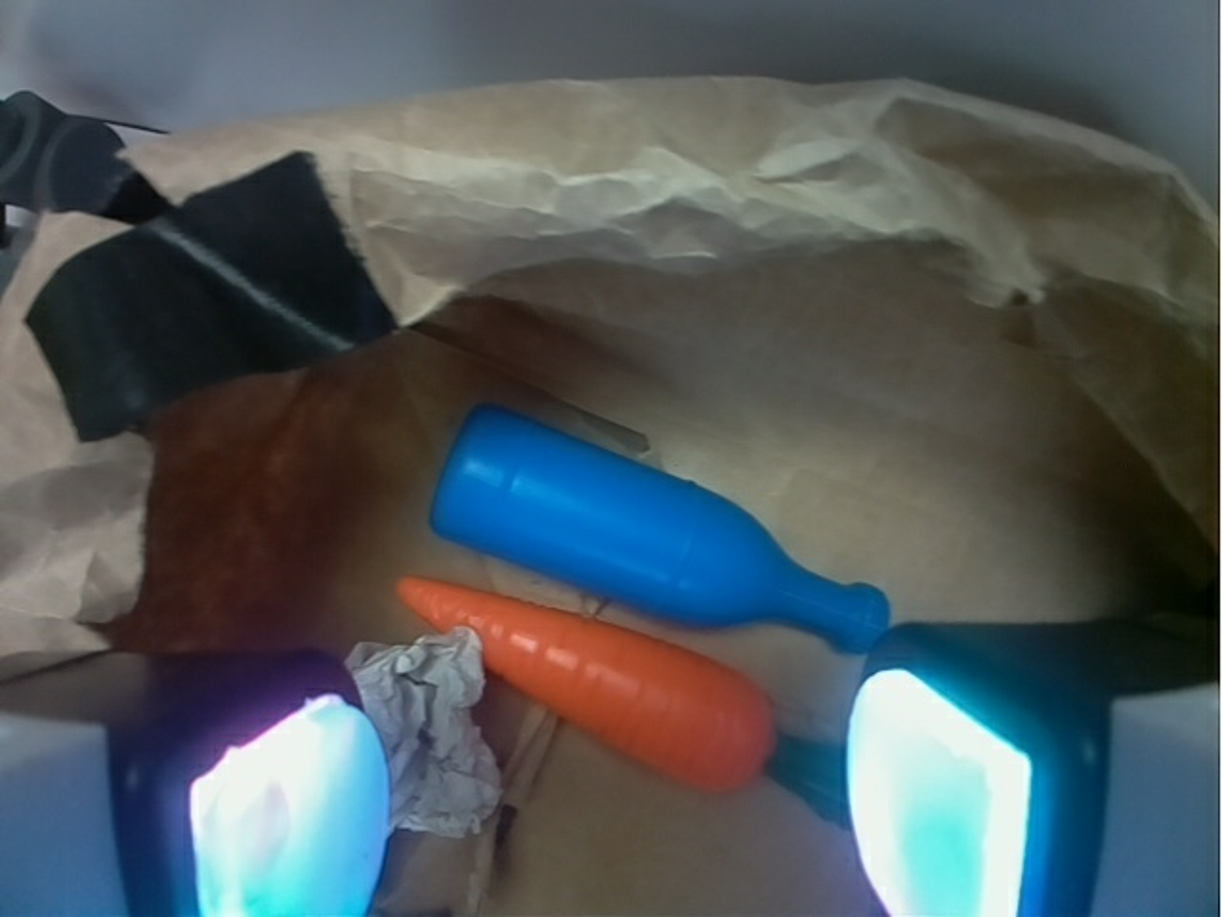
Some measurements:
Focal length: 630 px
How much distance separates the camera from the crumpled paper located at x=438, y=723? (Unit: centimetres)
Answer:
That's 13 centimetres.
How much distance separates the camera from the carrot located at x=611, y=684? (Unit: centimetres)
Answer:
That's 15 centimetres.
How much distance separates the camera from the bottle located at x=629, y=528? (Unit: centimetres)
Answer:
That's 14 centimetres.
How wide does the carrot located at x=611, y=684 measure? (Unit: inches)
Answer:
That'd be about 1 inch.
